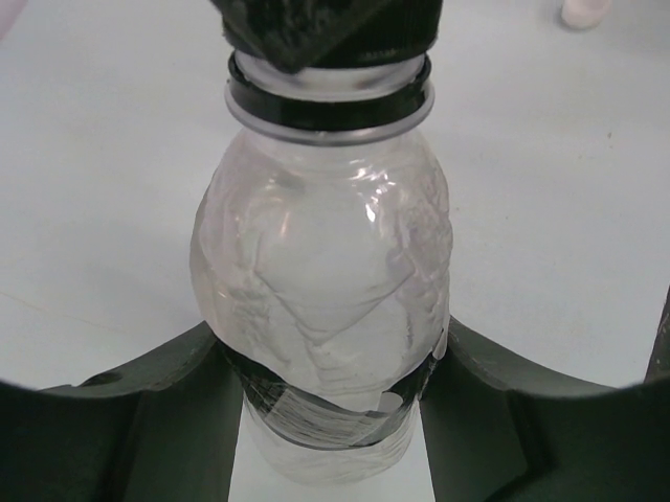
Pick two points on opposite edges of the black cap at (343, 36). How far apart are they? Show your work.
True size: about 3.0 cm
Endpoints: (225, 36), (436, 36)
Apparent size = 436 - 225 = 211 px
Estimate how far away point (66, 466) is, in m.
0.05
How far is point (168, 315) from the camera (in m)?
0.32
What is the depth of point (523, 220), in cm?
27.6
